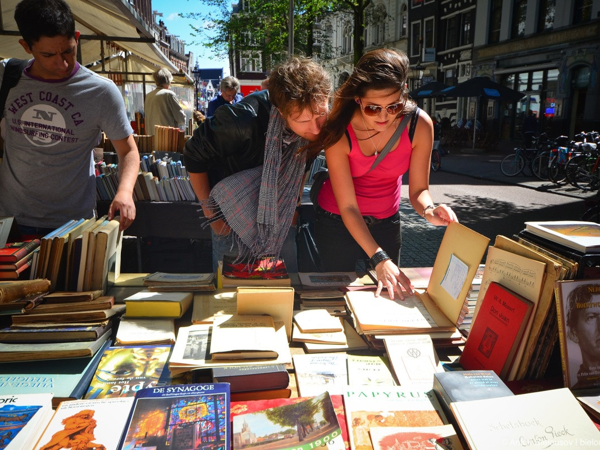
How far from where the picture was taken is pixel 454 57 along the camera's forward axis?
915 inches

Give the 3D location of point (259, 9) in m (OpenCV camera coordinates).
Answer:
(-1.73, -9.22, 18.95)

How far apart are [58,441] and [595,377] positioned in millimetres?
1342

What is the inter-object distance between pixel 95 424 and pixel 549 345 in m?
1.20

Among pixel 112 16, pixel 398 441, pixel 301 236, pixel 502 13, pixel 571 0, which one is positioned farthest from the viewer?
pixel 502 13

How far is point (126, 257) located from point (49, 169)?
8.14 feet

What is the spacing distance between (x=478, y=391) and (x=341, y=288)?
783 millimetres

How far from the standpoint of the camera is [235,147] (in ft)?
6.29

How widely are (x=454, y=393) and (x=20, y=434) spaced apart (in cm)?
100

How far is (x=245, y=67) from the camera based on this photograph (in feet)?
131

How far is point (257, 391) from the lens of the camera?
120 cm

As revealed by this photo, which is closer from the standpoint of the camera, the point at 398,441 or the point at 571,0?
the point at 398,441

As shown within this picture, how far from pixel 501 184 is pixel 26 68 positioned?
10.5 m

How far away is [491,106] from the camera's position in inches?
794

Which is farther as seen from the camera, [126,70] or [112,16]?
[126,70]

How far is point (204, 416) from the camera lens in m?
1.02

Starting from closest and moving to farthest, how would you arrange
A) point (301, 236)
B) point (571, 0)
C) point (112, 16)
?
point (301, 236) → point (112, 16) → point (571, 0)

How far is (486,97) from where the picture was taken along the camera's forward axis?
1555cm

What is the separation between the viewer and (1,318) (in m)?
1.48

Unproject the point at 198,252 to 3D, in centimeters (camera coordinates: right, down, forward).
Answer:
(-103, 28, 448)

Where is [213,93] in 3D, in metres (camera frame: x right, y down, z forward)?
(-6.95, -10.65, 35.75)

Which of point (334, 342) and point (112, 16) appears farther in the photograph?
point (112, 16)

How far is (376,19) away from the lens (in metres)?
27.0
